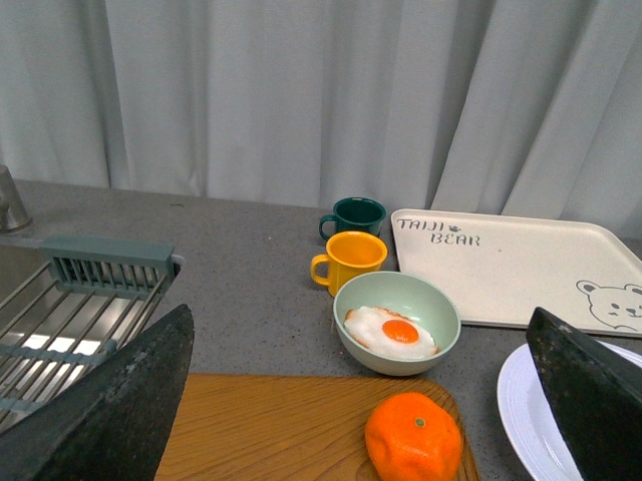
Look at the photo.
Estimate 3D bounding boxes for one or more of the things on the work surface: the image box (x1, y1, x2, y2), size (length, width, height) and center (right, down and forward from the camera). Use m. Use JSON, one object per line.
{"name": "green bowl", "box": [333, 271, 461, 376], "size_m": [0.130, 0.130, 0.056], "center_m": [0.080, 0.100, 0.440]}

